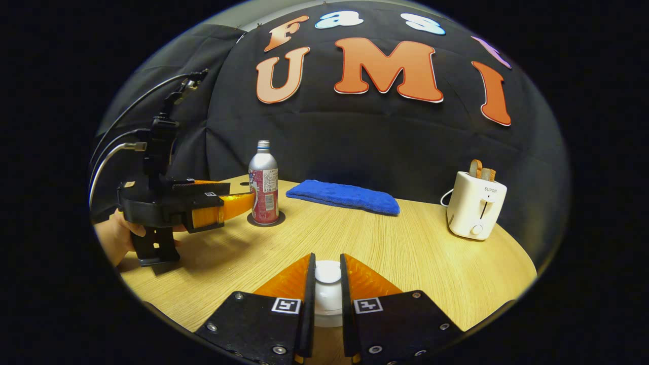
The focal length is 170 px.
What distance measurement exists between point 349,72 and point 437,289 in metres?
0.70

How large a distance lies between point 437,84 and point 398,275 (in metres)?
0.59

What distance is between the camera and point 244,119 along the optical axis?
64.8 cm

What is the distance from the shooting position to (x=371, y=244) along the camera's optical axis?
303mm

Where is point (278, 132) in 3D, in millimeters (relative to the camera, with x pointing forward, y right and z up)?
(615, -198, 253)

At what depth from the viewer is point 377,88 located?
41.9 cm

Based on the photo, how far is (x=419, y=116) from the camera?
40.3cm

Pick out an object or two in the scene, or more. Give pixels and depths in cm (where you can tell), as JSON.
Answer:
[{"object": "blue cloth", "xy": [344, 196], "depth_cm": 49.7}, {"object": "bottle", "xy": [263, 183], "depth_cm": 32.3}, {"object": "white toaster", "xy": [475, 205]}, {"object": "white teacup lid", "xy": [328, 274], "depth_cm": 11.5}, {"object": "cup", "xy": [328, 309]}]

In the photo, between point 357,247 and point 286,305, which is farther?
point 357,247

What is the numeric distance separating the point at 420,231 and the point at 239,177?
78.4 centimetres

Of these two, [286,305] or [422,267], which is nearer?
[286,305]

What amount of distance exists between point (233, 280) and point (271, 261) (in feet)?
0.25

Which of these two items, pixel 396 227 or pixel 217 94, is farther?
pixel 217 94

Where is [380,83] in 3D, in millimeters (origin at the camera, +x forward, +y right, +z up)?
(404, 177, 383)

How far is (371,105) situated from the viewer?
0.45m

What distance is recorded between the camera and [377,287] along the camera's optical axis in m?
0.09

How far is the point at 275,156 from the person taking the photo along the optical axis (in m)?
0.66

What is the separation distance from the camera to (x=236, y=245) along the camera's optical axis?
0.25 m
